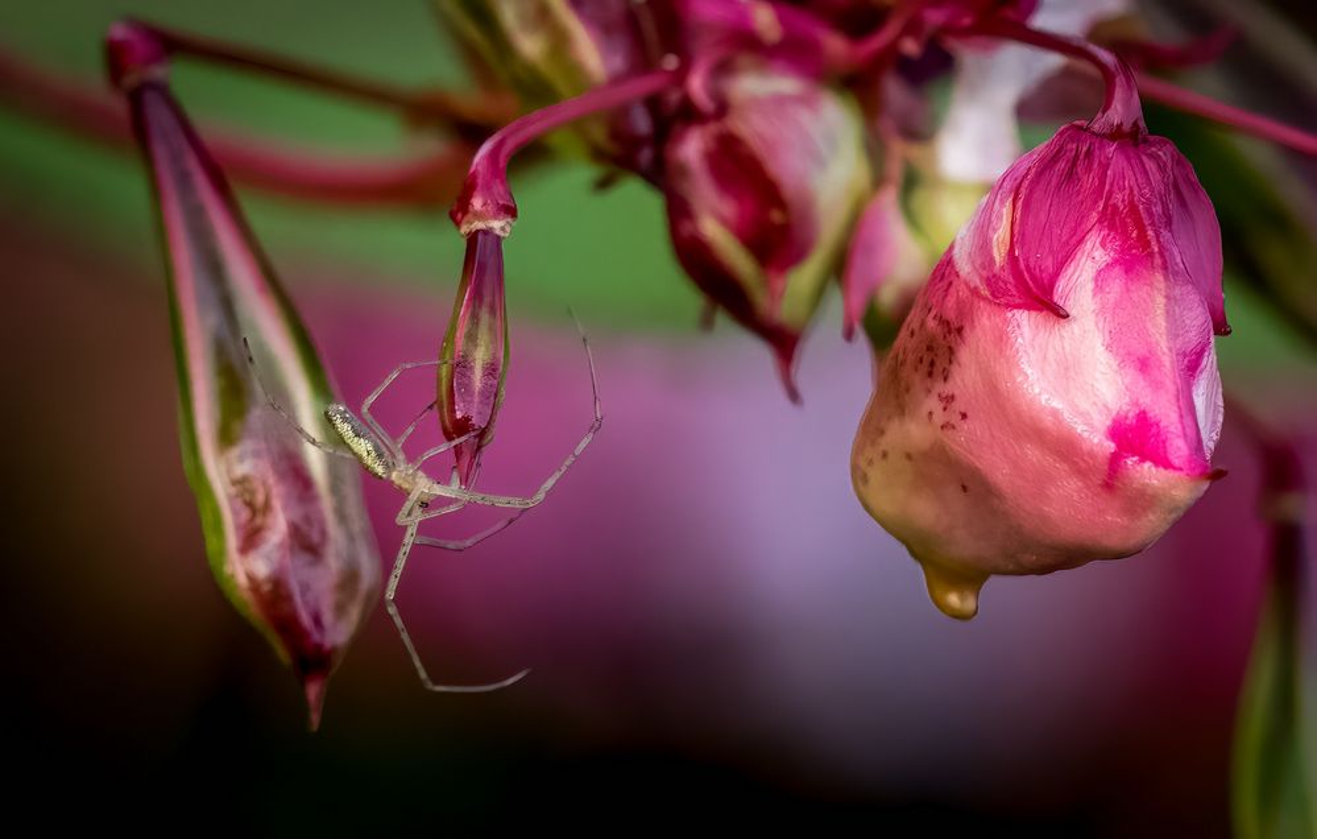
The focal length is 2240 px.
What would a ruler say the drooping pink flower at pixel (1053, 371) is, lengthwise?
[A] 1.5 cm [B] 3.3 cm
A
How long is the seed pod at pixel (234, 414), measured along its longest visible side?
2.4 cm.
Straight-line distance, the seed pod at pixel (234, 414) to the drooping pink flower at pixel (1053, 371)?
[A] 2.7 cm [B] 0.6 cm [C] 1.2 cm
A
